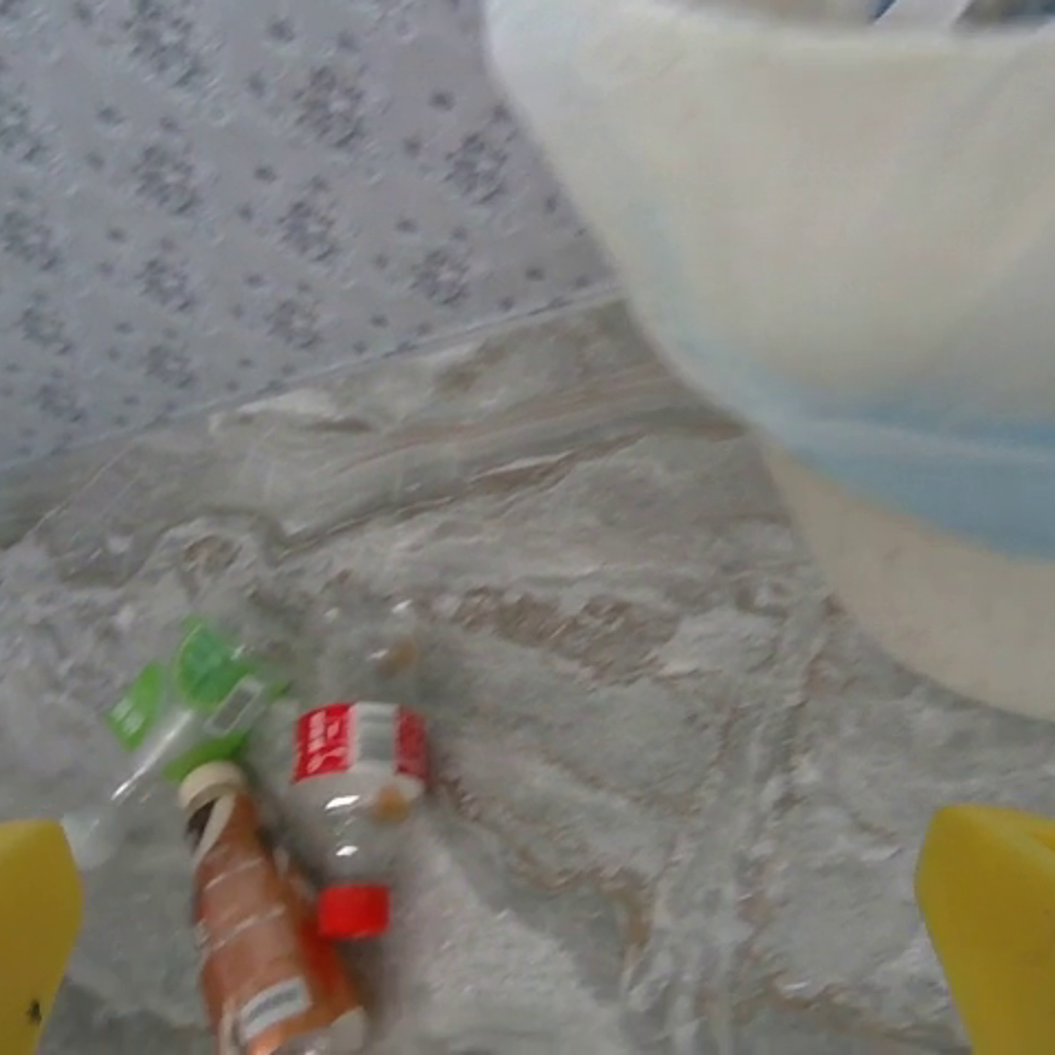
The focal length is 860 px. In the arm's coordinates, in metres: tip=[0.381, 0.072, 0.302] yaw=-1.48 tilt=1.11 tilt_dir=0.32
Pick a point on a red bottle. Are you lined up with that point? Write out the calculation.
Red bottle: at (352, 803)
Going straight down, the gripper lands at: (829, 1039)
Error right in the picture: about -0.174 m
Error up in the picture: about 0.096 m
Picture right, in the arm's axes = (cos(yaw), sin(yaw)) = (cos(-1.48), sin(-1.48)) = (0.091, -0.996)
Picture up, in the arm's axes = (-sin(yaw), cos(yaw)) = (0.996, 0.091)
Move = error right * picture right + error up * picture up = -0.174 * (0.091, -0.996) + 0.096 * (0.996, 0.091) = (0.080, 0.182) m
Target = tip + move = (0.381, 0.072) + (0.080, 0.182) = (0.461, 0.254) m
Distance to move = sqrt(0.080^2 + 0.182^2) = 0.199 m
Lined up (within 0.02 m)? 0.199 >= 0.02, so no
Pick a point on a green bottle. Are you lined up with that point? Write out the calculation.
Green bottle: at (190, 682)
Going straight down, the gripper lands at: (829, 1039)
Error right in the picture: about -0.272 m
Error up in the picture: about 0.169 m
Picture right, in the arm's axes = (cos(yaw), sin(yaw)) = (cos(-1.48), sin(-1.48)) = (0.091, -0.996)
Picture up, in the arm's axes = (-sin(yaw), cos(yaw)) = (0.996, 0.091)
Move = error right * picture right + error up * picture up = -0.272 * (0.091, -0.996) + 0.169 * (0.996, 0.091) = (0.144, 0.286) m
Target = tip + move = (0.381, 0.072) + (0.144, 0.286) = (0.525, 0.358) m
Distance to move = sqrt(0.144^2 + 0.286^2) = 0.320 m
Lined up (within 0.02 m)? 0.320 >= 0.02, so no
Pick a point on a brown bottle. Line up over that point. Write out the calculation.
Brown bottle: at (256, 924)
Going straight down, the gripper lands at: (829, 1039)
Error right in the picture: about -0.214 m
Error up in the picture: about 0.049 m
Picture right, in the arm's axes = (cos(yaw), sin(yaw)) = (cos(-1.48), sin(-1.48)) = (0.091, -0.996)
Picture up, in the arm's axes = (-sin(yaw), cos(yaw)) = (0.996, 0.091)
Move = error right * picture right + error up * picture up = -0.214 * (0.091, -0.996) + 0.049 * (0.996, 0.091) = (0.029, 0.218) m
Target = tip + move = (0.381, 0.072) + (0.029, 0.218) = (0.410, 0.290) m
Distance to move = sqrt(0.029^2 + 0.218^2) = 0.220 m
Lined up before moving (within 0.02 m)? 0.220 >= 0.02, so no
